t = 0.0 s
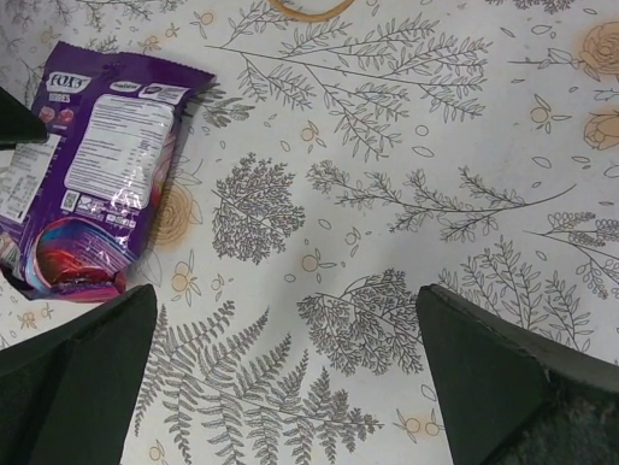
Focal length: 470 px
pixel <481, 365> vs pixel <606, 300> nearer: pixel <481, 365>
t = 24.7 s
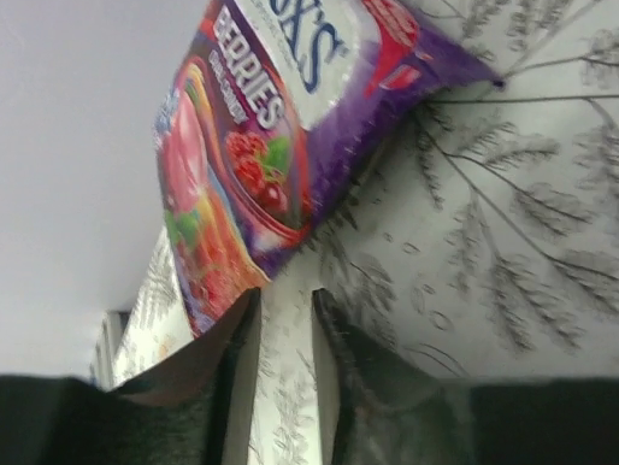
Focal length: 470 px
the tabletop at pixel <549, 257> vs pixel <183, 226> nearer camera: tabletop at pixel <549, 257>
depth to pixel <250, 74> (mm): 152
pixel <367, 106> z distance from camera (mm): 116
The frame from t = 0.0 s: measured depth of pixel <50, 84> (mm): 312
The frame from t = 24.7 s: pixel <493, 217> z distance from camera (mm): 106
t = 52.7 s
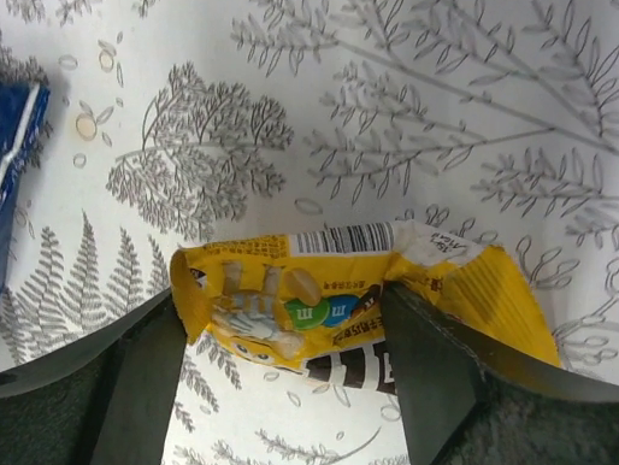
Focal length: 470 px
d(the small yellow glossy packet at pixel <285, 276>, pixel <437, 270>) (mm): 42
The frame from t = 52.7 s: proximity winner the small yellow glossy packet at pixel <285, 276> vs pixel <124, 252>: small yellow glossy packet at pixel <285, 276>
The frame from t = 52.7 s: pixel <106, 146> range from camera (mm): 169
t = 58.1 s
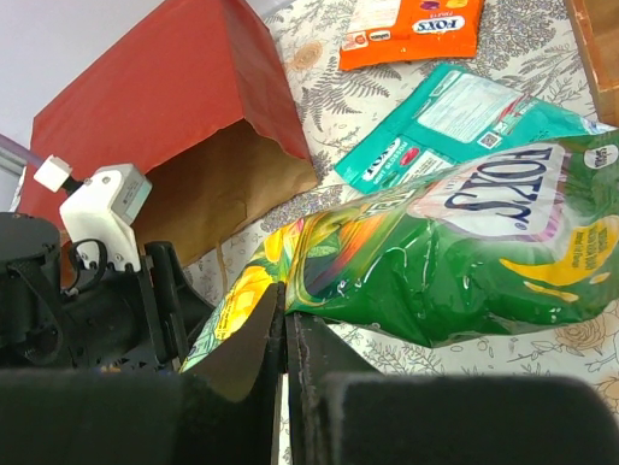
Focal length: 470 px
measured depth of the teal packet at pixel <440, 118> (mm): 377
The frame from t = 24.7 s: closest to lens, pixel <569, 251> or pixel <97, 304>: pixel <569, 251>
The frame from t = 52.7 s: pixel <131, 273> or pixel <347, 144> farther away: pixel <131, 273>
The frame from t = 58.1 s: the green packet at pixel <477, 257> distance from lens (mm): 106
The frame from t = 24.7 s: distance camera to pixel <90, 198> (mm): 332
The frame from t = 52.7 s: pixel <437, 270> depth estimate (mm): 130
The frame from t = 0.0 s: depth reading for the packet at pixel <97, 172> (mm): 268
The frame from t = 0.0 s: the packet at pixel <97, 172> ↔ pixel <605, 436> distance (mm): 268
